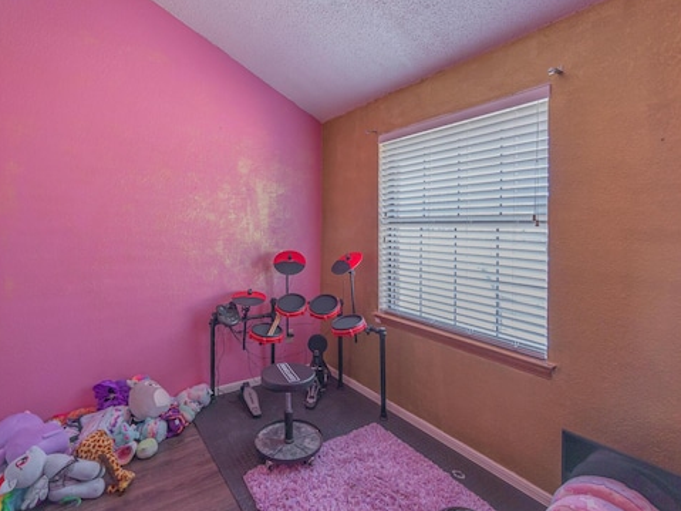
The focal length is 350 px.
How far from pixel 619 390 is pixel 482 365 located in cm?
62

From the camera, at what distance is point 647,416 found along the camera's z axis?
156 cm

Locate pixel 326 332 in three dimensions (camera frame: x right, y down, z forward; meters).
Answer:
(-0.17, 0.74, 3.42)

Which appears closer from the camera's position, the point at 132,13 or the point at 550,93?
the point at 550,93

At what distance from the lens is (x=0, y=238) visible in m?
1.91

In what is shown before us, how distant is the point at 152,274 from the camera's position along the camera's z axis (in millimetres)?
2486

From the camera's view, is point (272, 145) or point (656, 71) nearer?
point (656, 71)

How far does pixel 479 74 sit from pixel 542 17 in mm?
380

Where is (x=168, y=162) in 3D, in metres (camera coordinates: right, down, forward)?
(-1.32, -0.71, 2.49)

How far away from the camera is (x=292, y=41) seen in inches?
92.9

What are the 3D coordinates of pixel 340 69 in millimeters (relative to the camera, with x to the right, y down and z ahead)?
(-18, -1375, 2509)

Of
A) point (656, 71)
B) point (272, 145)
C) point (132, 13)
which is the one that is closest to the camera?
point (656, 71)

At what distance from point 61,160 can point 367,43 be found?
212 centimetres

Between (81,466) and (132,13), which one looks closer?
(81,466)

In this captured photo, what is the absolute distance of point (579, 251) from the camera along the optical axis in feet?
5.66

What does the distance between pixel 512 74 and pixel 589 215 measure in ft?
2.78

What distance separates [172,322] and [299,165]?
5.80ft

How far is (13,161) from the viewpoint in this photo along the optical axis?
6.34ft

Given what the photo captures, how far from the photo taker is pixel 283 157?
123 inches

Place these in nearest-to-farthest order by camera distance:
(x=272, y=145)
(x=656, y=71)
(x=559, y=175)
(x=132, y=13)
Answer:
(x=656, y=71) → (x=559, y=175) → (x=132, y=13) → (x=272, y=145)

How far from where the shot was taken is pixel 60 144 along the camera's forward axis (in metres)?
2.08

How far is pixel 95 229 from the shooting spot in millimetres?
2229

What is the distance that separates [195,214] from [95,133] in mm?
857
